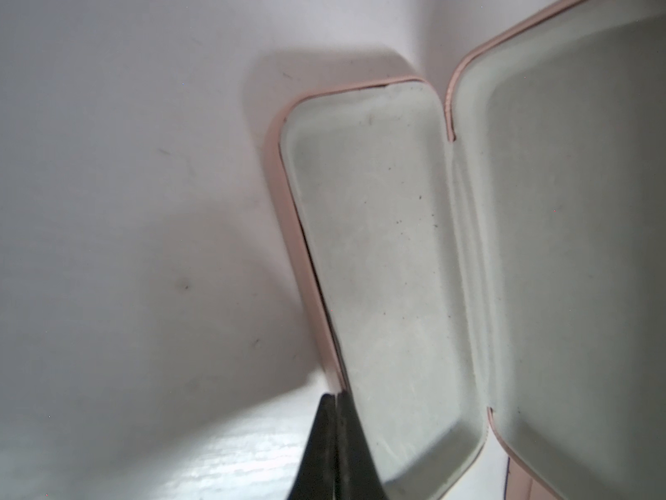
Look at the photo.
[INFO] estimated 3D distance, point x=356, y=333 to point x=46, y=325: 8.4 centimetres.
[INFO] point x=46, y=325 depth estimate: 6.6 centimetres.
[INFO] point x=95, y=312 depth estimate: 7.1 centimetres.
